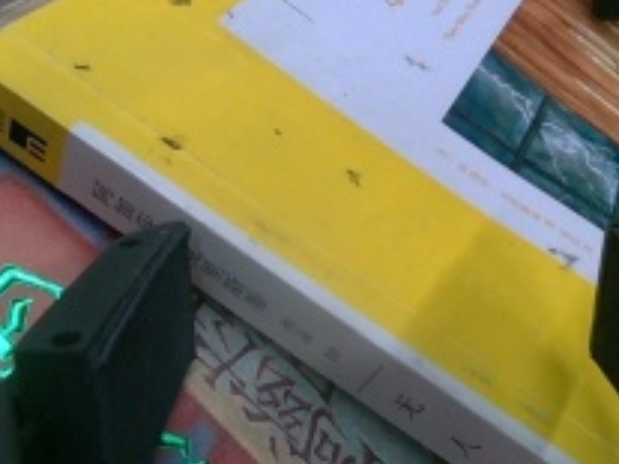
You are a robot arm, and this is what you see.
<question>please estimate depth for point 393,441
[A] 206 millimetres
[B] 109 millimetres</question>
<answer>B</answer>
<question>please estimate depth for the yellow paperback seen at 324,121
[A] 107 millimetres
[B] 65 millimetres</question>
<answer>A</answer>
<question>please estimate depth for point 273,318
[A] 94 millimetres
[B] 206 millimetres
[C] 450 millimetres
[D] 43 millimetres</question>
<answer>A</answer>
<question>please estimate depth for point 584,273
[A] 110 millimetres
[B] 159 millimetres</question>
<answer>A</answer>
